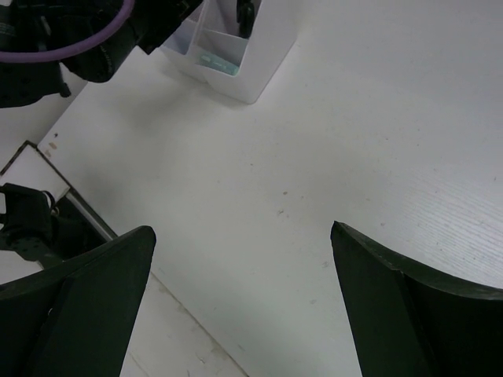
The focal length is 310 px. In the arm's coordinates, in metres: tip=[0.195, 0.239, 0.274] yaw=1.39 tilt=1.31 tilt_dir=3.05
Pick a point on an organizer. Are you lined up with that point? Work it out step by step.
Organizer: pixel (210, 31)
Spot straight below the gripper: (321, 287)
Error right in the picture ≈ -0.109 m
Error up in the picture ≈ 0.354 m
Picture right, in the arm's axes = (cos(yaw), sin(yaw)) = (cos(1.39), sin(1.39)) = (0.180, 0.984)
Picture up, in the arm's axes = (-sin(yaw), cos(yaw)) = (-0.984, 0.180)
Move = error right × picture right + error up × picture up = -0.109 × (0.180, 0.984) + 0.354 × (-0.984, 0.180) = (-0.368, -0.044) m
Target = tip + move = (0.195, 0.239) + (-0.368, -0.044) = (-0.173, 0.195) m
Distance to move = √((-0.368)² + (-0.044)²) = 0.371 m
Lined up (within 0.02 m)? 0.371 ≥ 0.02, so no
